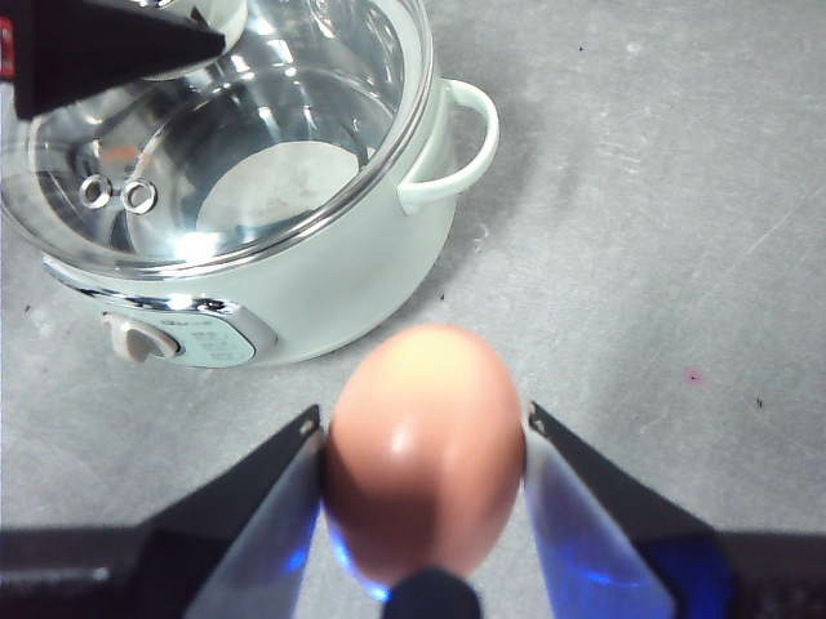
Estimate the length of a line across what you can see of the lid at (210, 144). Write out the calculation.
Physical span ≈ 22.2 cm
Edges: (9, 215), (431, 67)
Apparent span = sqrt((431 - 9)^2 + (215 - 67)^2) = 447 px
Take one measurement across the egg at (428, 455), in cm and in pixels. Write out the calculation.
Physical span ≈ 4.0 cm
Edges: (325, 455), (524, 455)
Apparent span = 524 - 325 = 199 px
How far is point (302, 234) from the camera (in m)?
0.259
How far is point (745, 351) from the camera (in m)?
0.346
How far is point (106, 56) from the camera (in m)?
0.249
